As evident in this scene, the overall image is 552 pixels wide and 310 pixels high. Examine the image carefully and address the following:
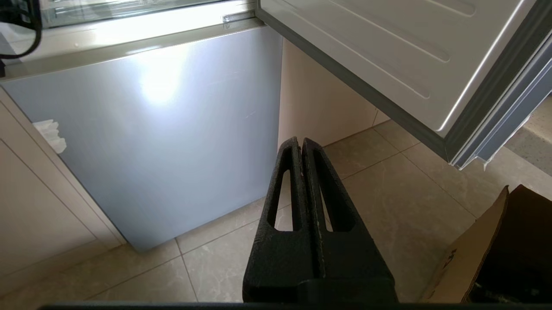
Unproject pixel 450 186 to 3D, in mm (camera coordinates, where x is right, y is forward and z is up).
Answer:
(842, 1346, -152)

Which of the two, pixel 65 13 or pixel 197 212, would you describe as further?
pixel 197 212

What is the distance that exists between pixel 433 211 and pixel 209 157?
102.2 centimetres

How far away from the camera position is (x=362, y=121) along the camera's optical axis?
1495 mm

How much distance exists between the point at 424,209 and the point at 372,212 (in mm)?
242

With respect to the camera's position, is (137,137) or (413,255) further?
(413,255)

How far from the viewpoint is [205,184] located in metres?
1.01

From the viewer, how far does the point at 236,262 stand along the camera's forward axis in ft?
3.61

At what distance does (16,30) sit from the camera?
542mm

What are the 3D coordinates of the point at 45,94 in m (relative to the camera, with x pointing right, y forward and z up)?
(-0.480, 0.572, 0.126)

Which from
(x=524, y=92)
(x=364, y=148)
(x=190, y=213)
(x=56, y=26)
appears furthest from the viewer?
(x=364, y=148)

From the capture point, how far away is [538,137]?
37.9 cm

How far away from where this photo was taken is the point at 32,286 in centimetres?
100.3

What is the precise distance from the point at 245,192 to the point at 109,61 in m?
0.72

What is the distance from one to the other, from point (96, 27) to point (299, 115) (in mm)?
768

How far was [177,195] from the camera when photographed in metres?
0.97

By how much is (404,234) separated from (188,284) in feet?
2.96

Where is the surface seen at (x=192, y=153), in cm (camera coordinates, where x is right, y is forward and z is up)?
(-27.0, 87.9, 0.7)

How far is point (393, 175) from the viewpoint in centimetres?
138.1

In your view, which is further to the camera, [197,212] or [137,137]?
[197,212]

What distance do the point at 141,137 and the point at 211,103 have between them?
0.684ft

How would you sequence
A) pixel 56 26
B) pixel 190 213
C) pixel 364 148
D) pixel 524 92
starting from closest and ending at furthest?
pixel 524 92, pixel 56 26, pixel 190 213, pixel 364 148

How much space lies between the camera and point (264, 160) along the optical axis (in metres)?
1.10
